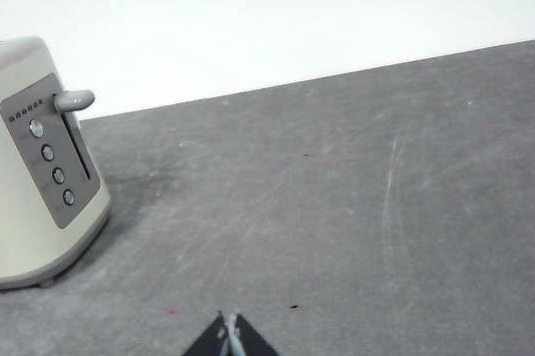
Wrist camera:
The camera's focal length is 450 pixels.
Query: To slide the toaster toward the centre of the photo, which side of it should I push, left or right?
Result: Left.
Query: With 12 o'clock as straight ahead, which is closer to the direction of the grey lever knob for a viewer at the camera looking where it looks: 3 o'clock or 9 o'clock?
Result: 9 o'clock.
